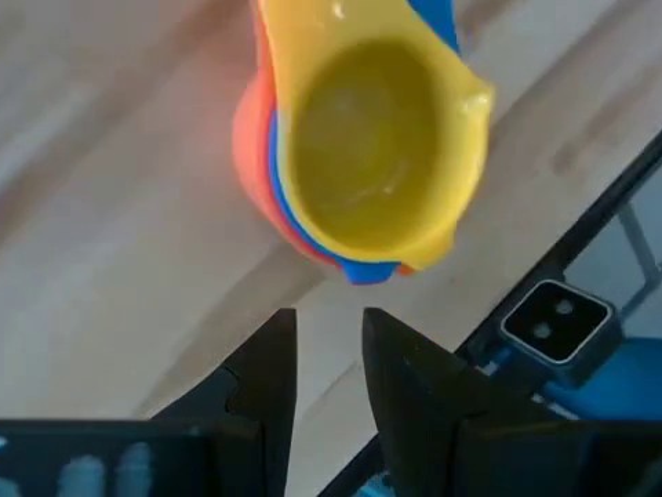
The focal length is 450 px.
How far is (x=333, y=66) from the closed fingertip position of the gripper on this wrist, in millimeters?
77

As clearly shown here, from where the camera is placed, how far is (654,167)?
30.6cm

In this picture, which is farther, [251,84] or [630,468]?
[251,84]

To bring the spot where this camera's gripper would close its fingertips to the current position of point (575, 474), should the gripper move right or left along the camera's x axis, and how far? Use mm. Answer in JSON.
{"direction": "right", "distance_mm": 20}

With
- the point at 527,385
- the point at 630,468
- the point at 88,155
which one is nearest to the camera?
the point at 630,468

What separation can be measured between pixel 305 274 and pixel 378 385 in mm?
128

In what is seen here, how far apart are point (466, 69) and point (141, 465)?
153 millimetres

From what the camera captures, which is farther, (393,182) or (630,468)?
(393,182)

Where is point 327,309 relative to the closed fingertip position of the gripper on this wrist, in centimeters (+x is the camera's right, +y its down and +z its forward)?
(-0.3, 1.1, 11.9)

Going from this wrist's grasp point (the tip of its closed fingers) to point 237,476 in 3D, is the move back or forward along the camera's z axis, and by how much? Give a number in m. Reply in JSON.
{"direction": "back", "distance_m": 0.068}

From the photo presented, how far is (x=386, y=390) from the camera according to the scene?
8.8cm

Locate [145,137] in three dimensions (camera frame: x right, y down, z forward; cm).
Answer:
(-7.3, -4.4, 17.1)

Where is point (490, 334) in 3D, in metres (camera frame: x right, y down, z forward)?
(0.096, 0.052, 0.278)

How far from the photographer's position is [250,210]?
0.197 metres

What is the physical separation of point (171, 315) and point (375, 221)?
0.101 meters

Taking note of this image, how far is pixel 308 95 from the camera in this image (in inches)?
5.21

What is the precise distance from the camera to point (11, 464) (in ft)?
0.111

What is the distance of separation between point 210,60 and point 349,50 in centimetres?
7.0

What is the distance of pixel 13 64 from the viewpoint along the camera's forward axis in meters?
0.146

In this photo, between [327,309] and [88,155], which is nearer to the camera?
[88,155]

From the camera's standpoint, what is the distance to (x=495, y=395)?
67mm

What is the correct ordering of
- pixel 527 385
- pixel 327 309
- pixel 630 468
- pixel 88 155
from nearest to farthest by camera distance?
pixel 630 468, pixel 88 155, pixel 327 309, pixel 527 385

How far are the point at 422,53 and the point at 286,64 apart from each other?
4.5cm

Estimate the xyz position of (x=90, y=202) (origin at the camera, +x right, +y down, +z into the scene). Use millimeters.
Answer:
(-95, -18, 169)

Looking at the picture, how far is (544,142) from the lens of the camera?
261 mm

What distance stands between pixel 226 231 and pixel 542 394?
7.75 inches

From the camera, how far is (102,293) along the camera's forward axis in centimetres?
18.0
